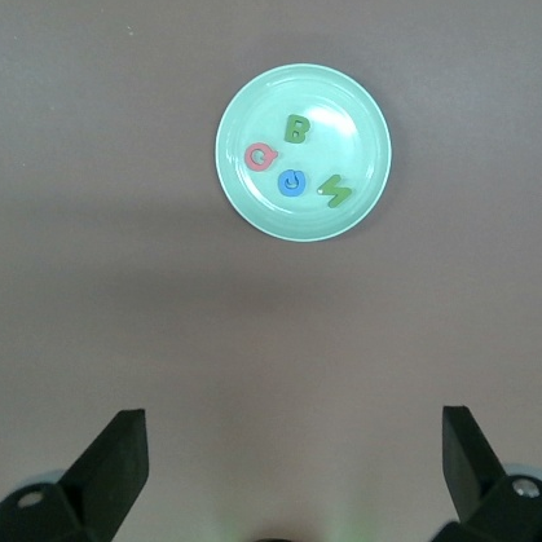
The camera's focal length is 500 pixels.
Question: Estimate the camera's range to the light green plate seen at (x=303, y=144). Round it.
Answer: 58 cm or so.

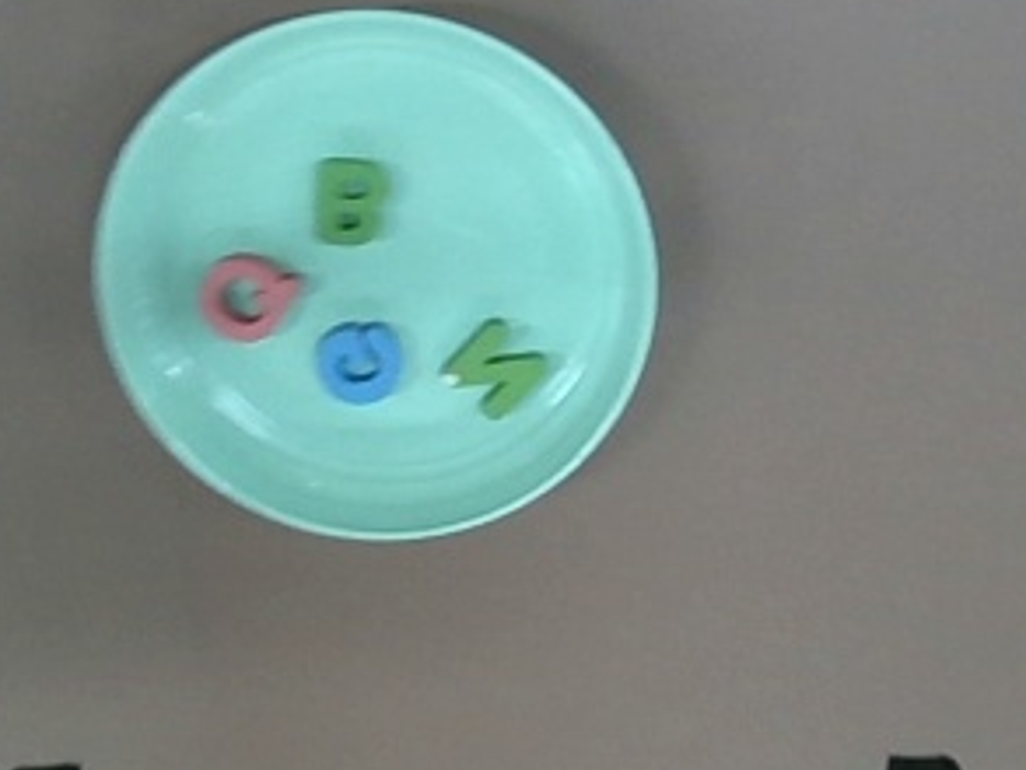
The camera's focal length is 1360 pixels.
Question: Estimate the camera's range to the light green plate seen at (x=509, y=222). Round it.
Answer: 50 cm or so.

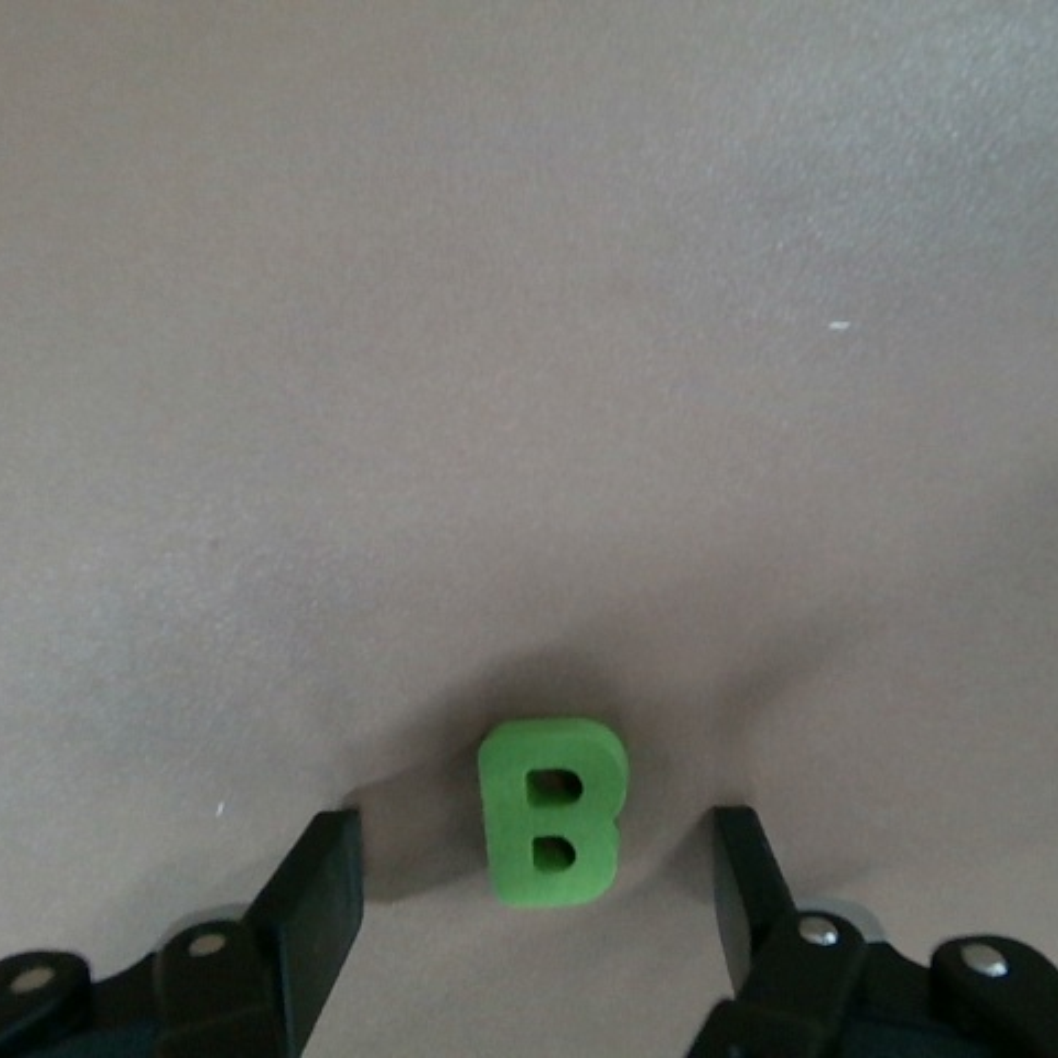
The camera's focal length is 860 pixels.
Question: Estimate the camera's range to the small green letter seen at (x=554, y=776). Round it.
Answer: 15 cm or so.

